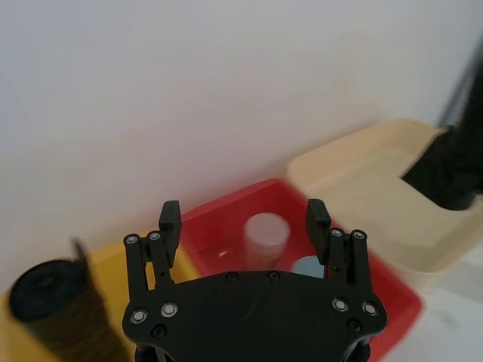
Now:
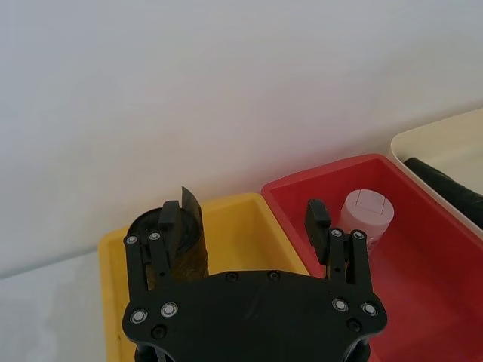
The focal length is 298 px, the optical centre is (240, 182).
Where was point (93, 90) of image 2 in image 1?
out of view
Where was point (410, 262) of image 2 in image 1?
hidden
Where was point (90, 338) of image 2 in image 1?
out of view
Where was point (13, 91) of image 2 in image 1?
out of view
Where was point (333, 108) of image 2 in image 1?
[225, 145]
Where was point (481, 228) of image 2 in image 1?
hidden
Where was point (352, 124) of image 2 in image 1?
[246, 156]
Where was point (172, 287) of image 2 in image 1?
on the gripper
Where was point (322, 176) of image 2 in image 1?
[223, 207]
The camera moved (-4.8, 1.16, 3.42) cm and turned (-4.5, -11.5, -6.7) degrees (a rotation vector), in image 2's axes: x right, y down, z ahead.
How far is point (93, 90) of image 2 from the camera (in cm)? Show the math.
Match in image 1: out of view, so can't triangulate
Depth by eye: about 24.6 cm
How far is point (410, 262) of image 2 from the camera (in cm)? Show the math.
Match in image 1: hidden, so can't triangulate
Depth by eye: about 36.4 cm
